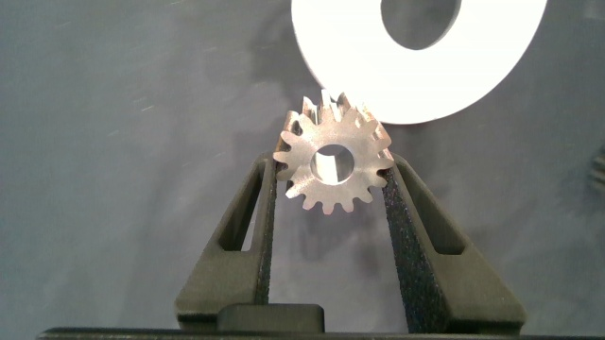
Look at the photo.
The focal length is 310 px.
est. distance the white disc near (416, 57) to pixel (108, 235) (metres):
0.25
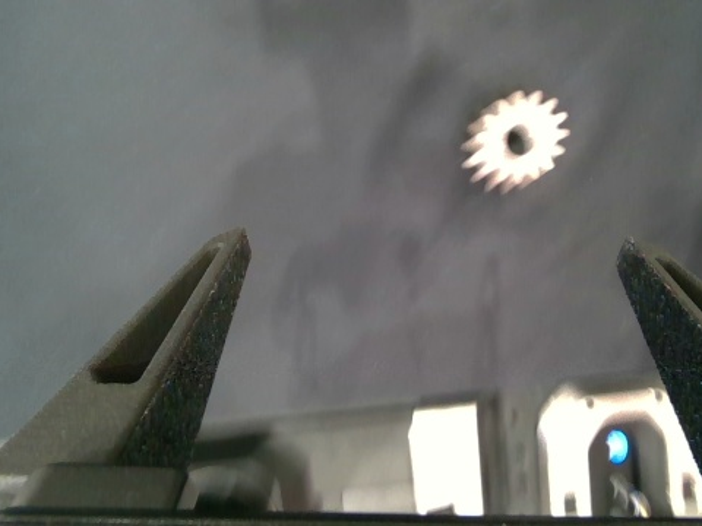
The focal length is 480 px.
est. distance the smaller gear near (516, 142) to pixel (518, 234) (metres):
0.06
